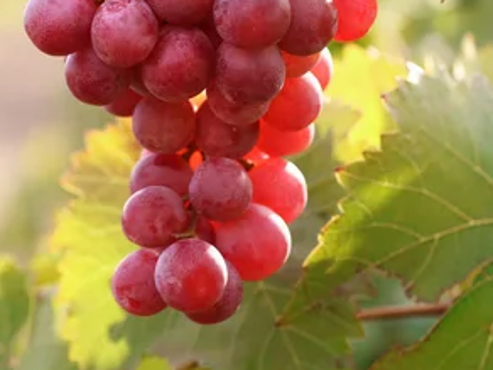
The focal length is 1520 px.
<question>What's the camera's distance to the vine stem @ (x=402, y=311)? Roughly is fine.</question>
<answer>The camera is 59 cm from the vine stem @ (x=402, y=311).</answer>
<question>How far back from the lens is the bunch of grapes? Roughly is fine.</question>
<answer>The depth is 47 cm.</answer>
